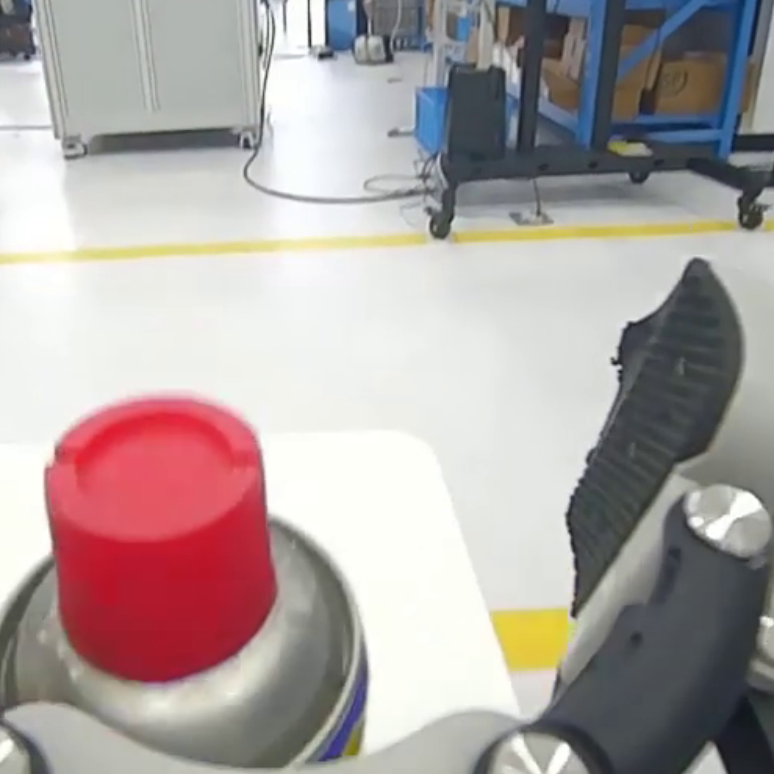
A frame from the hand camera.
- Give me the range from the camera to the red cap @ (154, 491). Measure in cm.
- 10.9 cm
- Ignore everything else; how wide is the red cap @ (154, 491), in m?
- 0.031 m
